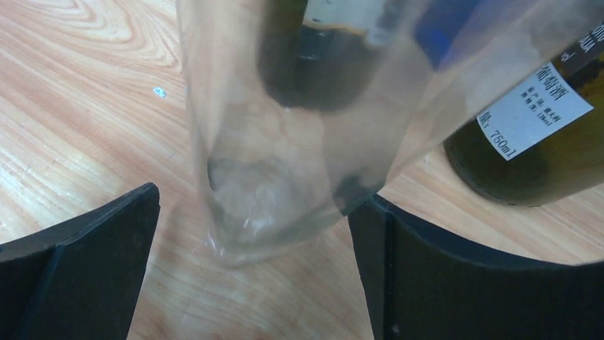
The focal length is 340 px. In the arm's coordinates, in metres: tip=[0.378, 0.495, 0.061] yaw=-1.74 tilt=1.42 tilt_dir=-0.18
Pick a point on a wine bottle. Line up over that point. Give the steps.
Wine bottle: at (526, 152)
Where the gripper would land: (247, 219)
Offset right in the image: about 0.129 m
Offset up in the image: about 0.021 m
Image right, in the arm's axes = (cos(yaw), sin(yaw)) = (cos(-1.74), sin(-1.74)) = (-0.168, -0.986)
Image up, in the arm's axes = (-sin(yaw), cos(yaw)) = (0.986, -0.168)
Move = offset right * image right + offset up * image up = 0.129 * (-0.168, -0.986) + 0.021 * (0.986, -0.168) = (-0.001, -0.131) m
New position = tip + move = (0.378, 0.495) + (-0.001, -0.131) = (0.377, 0.364) m
Distance to move = sqrt((-0.001)^2 + (-0.131)^2) = 0.131 m
Already lined up (within 0.02 m)? 0.131 >= 0.02, so no
